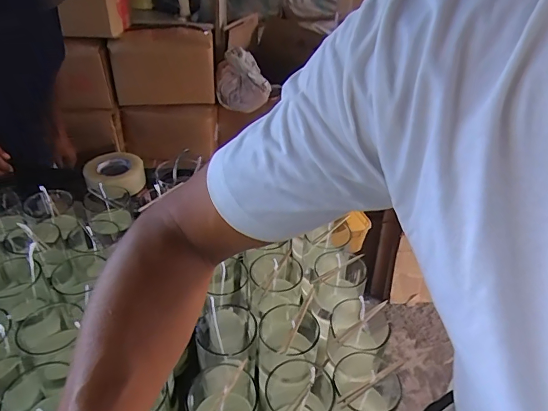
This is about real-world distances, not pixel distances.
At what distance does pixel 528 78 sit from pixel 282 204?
16.4cm

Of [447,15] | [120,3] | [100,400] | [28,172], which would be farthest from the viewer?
[120,3]

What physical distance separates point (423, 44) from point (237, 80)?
143.1 cm

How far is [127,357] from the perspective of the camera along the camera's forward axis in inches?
11.83

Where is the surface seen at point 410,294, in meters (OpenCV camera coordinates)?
(0.580, 0.375, 1.737)

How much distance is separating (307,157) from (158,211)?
0.476 feet

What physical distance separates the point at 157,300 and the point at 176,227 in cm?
5.9

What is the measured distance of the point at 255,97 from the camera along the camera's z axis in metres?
1.598

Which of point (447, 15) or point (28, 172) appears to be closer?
point (447, 15)

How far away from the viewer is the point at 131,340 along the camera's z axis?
306 millimetres

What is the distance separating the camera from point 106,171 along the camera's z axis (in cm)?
106.5

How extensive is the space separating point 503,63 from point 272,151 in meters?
0.148

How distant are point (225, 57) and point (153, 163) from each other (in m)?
0.529

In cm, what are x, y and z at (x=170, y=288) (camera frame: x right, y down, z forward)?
(-8.2, 6.6, 32.8)

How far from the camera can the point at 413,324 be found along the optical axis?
1675mm

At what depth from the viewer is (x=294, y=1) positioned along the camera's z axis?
193.7cm

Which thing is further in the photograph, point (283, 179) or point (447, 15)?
point (283, 179)

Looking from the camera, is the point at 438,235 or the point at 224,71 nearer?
the point at 438,235

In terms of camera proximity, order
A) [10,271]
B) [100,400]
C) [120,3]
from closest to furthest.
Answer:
[100,400]
[10,271]
[120,3]

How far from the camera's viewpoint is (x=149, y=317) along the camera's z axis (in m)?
0.317

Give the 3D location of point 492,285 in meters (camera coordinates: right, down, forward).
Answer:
(0.114, 0.042, 0.212)

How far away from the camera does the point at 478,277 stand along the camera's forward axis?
21.5 cm

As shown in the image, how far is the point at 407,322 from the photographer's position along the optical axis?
1.680m
